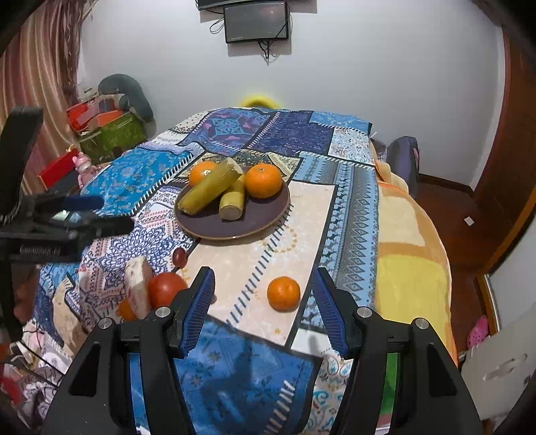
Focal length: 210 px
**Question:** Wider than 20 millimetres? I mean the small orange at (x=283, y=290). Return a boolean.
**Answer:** true

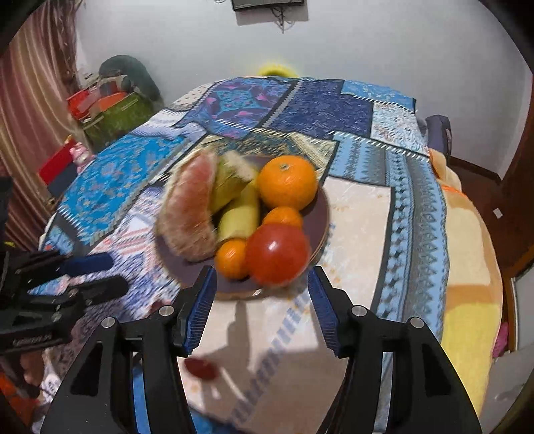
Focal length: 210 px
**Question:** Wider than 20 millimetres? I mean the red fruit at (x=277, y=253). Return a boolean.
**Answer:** true

